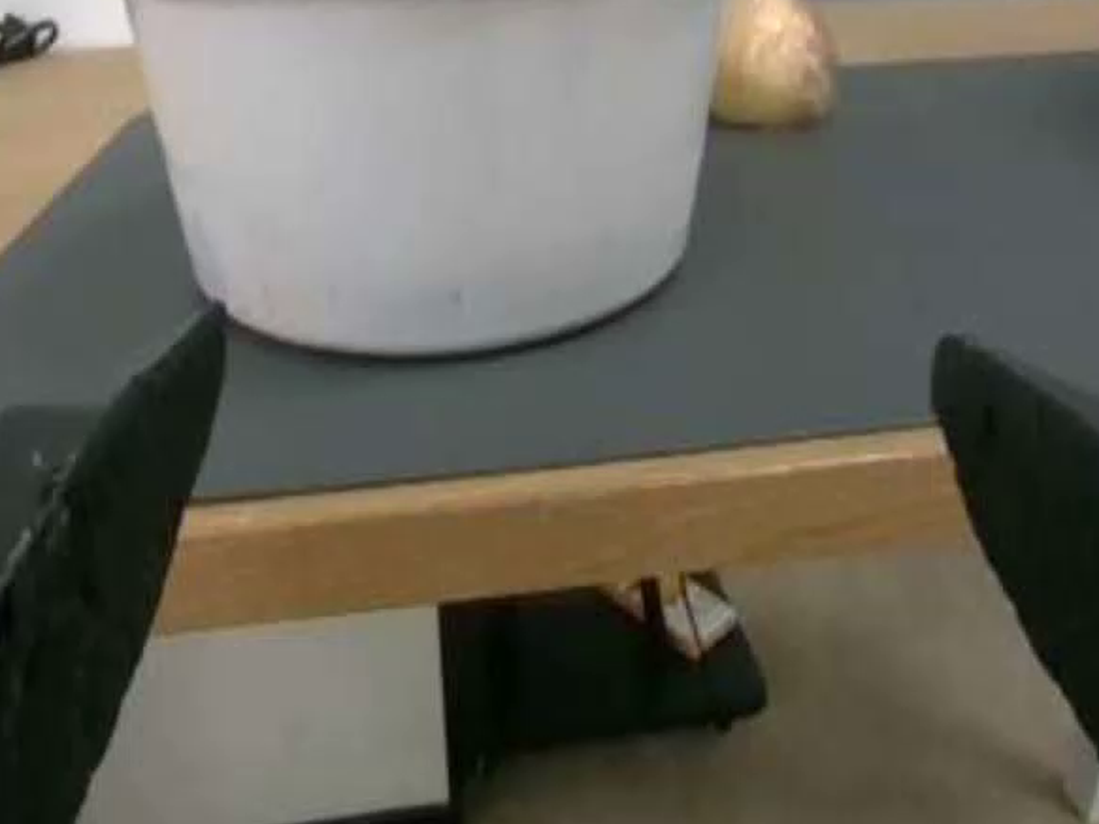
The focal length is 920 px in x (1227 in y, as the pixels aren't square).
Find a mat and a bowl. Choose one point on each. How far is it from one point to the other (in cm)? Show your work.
Mat: at (1013, 225), depth: about 38.0 cm
Bowl: at (428, 136), depth: about 25.7 cm
Difference in the image plane: about 23.3 cm
Depth difference = 38.0 - 25.7 = 12.3 cm
Distance = sqrt(difference in the image plane^2 + depth difference^2) = sqrt(23.3^2 + 12.3^2) = 26.3 cm
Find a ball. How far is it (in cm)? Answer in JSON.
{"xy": [768, 48], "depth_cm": 48.0}
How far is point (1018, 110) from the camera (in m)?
0.520
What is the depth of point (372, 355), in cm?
30.0
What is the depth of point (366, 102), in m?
0.251
